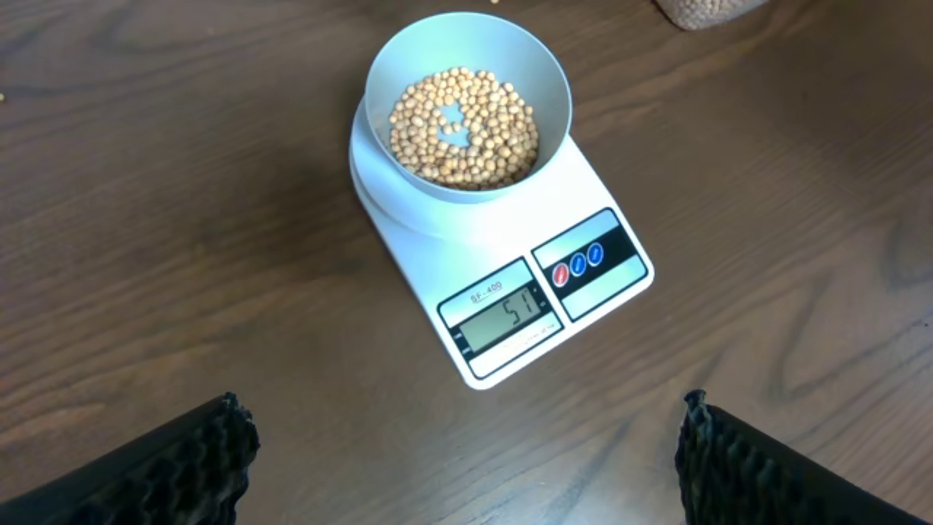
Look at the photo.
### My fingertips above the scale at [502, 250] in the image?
No.

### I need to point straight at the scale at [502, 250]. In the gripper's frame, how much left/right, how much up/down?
Right by 0.021m / down by 0.057m.

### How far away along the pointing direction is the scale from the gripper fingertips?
~0.213m.

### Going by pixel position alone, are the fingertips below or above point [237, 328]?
Below.

